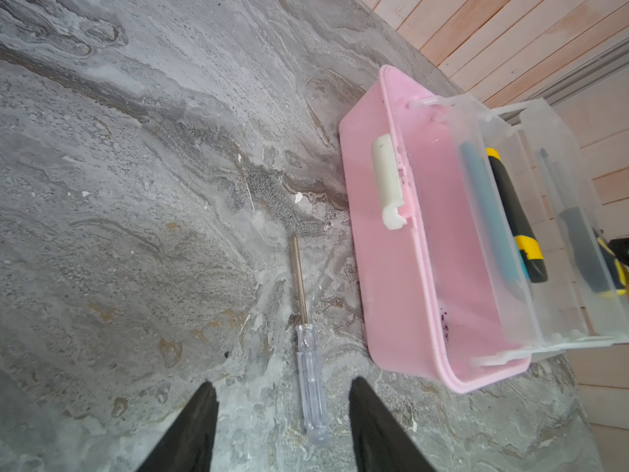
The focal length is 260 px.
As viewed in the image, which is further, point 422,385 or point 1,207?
point 422,385

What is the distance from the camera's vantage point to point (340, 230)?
0.885 feet

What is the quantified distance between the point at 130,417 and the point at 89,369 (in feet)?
0.107

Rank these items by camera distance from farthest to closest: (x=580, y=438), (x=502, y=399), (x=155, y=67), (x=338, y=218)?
1. (x=580, y=438)
2. (x=502, y=399)
3. (x=338, y=218)
4. (x=155, y=67)

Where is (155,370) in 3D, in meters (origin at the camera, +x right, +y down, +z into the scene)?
(-0.093, 0.073, 0.141)

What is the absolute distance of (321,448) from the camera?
0.192m

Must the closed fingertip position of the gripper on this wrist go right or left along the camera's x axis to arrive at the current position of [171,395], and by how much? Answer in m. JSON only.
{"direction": "left", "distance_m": 0.071}

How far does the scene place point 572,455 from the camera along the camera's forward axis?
0.442m

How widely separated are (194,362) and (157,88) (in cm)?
18.7

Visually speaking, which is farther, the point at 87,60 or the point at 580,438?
the point at 580,438

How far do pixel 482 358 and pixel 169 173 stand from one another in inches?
11.32

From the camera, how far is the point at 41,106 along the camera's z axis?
0.142 m

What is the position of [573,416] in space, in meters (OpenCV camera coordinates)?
(0.427, 0.281, 0.487)

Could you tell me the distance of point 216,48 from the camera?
0.777ft

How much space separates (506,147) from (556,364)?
396 mm

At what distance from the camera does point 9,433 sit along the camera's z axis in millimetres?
100

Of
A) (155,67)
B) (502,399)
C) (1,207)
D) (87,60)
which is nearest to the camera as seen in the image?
(1,207)

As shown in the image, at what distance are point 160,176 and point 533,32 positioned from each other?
75.1cm

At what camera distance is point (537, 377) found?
1.473ft

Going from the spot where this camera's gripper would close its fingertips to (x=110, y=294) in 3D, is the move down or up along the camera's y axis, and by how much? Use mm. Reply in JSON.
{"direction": "up", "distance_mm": 22}

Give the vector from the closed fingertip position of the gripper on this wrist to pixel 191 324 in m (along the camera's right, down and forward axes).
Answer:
(-0.067, 0.000, 0.068)

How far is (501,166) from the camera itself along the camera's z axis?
323mm

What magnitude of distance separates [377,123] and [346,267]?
5.01 inches

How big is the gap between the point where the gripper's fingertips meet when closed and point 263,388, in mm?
100

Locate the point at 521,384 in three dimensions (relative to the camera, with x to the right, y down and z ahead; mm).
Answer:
(292, 198, 410)

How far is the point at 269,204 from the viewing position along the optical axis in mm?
224

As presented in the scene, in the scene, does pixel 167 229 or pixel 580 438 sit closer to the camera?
pixel 167 229
